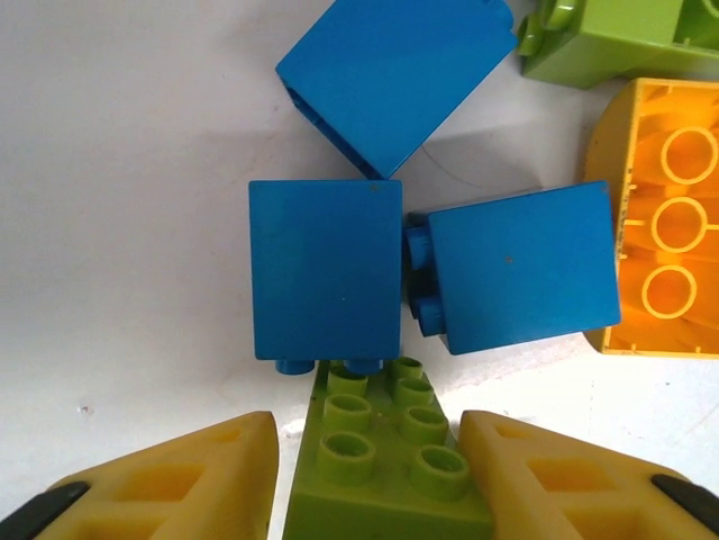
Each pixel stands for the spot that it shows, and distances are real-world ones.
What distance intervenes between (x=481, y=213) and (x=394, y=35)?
1.55 inches

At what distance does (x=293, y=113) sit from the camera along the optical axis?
119mm

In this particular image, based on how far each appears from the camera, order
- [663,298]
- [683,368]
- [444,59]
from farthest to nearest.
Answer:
1. [683,368]
2. [663,298]
3. [444,59]

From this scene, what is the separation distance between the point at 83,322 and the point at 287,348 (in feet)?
0.23

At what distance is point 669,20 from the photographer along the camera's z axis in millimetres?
88

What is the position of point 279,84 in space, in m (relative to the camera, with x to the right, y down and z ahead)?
(-0.022, -0.049, 0.117)

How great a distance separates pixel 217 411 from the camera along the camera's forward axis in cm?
13.0

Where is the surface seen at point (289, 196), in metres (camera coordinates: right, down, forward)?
(-0.014, -0.015, 0.090)

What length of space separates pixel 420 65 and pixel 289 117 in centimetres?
4.4

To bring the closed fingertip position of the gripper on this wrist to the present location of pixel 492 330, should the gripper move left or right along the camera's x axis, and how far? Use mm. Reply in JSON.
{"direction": "right", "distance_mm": 27}

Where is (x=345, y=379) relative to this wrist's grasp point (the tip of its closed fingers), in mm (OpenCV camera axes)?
(-5, -10, 5)

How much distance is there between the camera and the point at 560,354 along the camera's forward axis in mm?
130

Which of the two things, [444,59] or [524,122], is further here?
[524,122]

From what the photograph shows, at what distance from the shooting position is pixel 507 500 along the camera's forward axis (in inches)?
2.49

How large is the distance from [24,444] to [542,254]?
0.15 m

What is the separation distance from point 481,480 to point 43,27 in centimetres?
14.9

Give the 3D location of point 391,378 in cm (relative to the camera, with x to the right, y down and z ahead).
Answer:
(0.8, 2.7, 10.8)

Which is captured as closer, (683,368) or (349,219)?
(349,219)

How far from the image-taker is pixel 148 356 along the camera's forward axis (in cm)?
12.7

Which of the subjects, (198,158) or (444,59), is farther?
(198,158)

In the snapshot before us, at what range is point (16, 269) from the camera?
0.403 feet

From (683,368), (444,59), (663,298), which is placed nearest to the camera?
(444,59)

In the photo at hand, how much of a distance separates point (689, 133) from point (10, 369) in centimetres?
18.8

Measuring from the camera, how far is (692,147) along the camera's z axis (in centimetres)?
10.2

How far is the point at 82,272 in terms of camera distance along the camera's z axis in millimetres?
123

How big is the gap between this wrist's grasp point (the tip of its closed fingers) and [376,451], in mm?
15

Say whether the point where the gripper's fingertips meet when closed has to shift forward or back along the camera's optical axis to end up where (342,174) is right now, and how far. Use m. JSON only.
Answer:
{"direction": "forward", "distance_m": 0.027}
